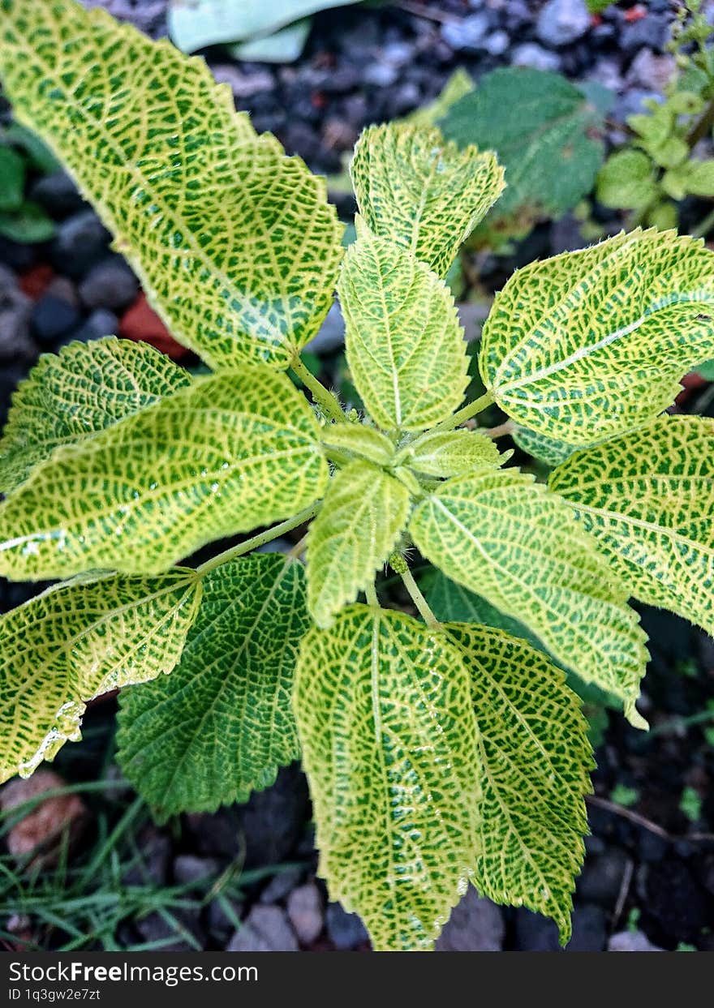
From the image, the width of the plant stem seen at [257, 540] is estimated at 3 mm.
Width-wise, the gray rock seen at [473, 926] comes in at 26 mm.
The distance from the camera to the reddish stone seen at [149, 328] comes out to 464 mm.
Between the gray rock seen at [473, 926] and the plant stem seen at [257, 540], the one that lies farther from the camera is the gray rock.
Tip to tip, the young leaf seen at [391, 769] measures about 80 mm.
